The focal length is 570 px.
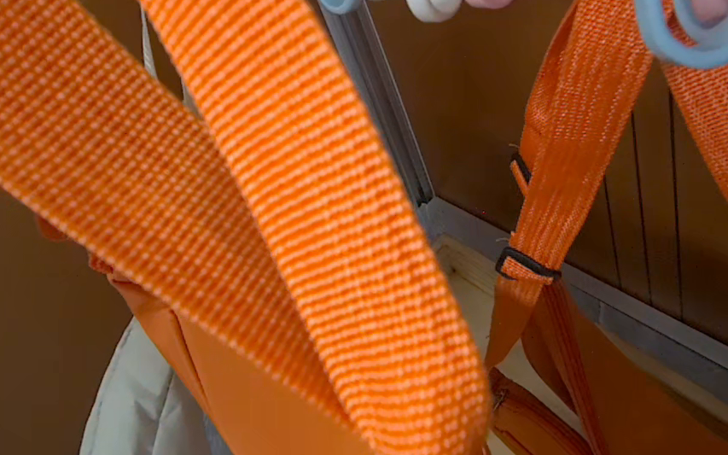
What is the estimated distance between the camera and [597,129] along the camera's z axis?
0.20 m

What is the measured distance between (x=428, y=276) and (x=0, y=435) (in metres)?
0.73

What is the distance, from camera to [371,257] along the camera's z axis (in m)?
0.07

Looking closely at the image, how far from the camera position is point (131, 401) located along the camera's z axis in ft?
1.48

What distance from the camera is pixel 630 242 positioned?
578 mm

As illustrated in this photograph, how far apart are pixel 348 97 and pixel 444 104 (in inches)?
25.38

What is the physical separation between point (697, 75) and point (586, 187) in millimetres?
66

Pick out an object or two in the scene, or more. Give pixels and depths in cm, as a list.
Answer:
- narrower orange strap (589, 88): 18.6 cm

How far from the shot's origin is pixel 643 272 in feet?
1.94

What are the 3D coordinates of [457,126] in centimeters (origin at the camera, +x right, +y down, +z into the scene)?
(11.9, -12.0, 70.3)

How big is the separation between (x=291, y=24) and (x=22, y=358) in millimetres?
685

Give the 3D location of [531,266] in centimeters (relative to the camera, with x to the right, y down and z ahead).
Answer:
(8.5, 1.7, 28.4)

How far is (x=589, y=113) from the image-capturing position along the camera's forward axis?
19.5cm

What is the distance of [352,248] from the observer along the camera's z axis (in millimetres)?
73

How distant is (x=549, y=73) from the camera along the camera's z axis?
7.89 inches
